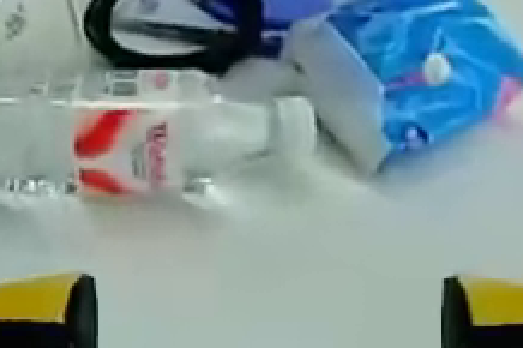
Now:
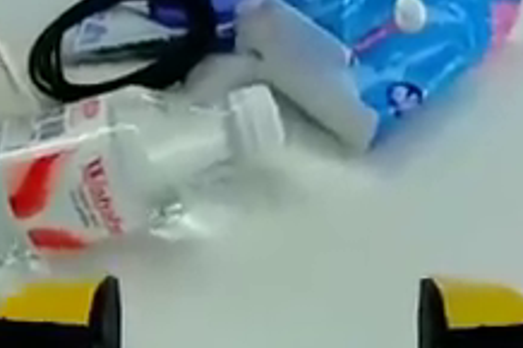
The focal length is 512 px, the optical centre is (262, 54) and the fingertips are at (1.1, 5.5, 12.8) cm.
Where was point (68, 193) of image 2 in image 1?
[130, 146]
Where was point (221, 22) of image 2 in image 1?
[267, 29]
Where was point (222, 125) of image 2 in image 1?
[267, 122]
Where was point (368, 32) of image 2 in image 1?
[399, 76]
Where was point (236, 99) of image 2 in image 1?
[283, 104]
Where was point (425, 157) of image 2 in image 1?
[425, 188]
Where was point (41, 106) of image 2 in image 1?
[93, 61]
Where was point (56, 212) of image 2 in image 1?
[113, 159]
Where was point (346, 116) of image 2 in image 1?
[365, 141]
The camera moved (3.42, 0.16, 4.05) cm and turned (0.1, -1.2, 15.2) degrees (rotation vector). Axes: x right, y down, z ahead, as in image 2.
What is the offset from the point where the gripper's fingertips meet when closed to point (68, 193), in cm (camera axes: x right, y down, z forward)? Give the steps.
Same point in image 1: (130, 146)
Lens distortion: too large to triangulate
Depth by eye ≈ 19.3 cm
Right of the camera ≈ -7.9 cm
Down from the camera ≈ 5.7 cm
From the fingertips = (right, down, depth) − fingertips = (-7.9, 5.7, 19.3) − (1.1, 5.5, 12.8) = (-9.0, 0.2, 6.5) cm
Between the fingers? no
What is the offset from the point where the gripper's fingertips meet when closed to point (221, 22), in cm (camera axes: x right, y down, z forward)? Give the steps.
Same point in image 1: (267, 29)
Lens distortion: small
Without the rotation = (267, 29) rotated by (-0.1, 1.2, -15.2) degrees = (271, 28)
Shift in x = 271 − 221 = 50 px
Pixels from centre = 271 − 262 = 9 px
Depth = (focal length × move right − pixels from centre × move ahead) / shift = (512 × 3.42 − 9 × 4.05) / 50 = (1751.04 − 36.45) / 50 = 1714.59 / 50 = 34.3 cm
Right of the camera = (x − centre x) × depth / focal length = (221 − 262) × 34.3 / 512 = -2.7 cm
Down from the camera = (y − centre y) × depth / focal length = (22 − 54) × 34.3 / 512 = -2.1 cm
From the fingertips = (right, down, depth) − fingertips = (-2.7, -2.1, 34.3) − (1.1, 5.5, 12.8) = (-3.8, -7.6, 21.5) cm
Between the fingers? no
